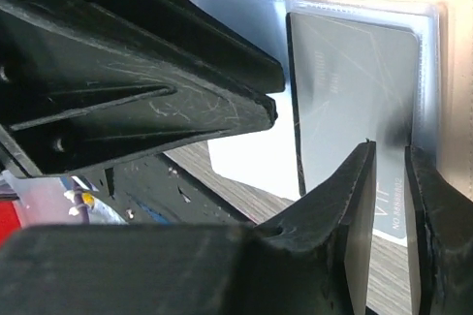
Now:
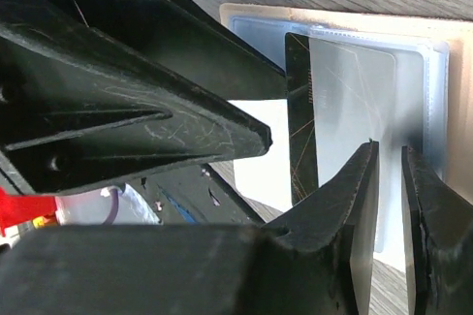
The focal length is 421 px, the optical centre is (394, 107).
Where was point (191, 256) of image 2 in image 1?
on the gripper
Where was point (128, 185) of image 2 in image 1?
[94, 197]
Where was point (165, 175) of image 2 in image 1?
[132, 181]
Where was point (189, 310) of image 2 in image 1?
on the gripper
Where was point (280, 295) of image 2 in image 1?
on the gripper
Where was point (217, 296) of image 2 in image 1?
on the gripper
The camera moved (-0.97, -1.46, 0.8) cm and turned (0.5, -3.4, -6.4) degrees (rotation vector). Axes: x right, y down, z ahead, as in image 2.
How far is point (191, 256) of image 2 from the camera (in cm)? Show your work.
Same point in image 1: it moves with the camera, so can't triangulate
Depth by eye ≈ 3.3 cm
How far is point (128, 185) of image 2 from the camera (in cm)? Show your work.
Same point in image 1: (94, 197)
Lens distortion: too large to triangulate
Depth by eye ≈ 39.6 cm
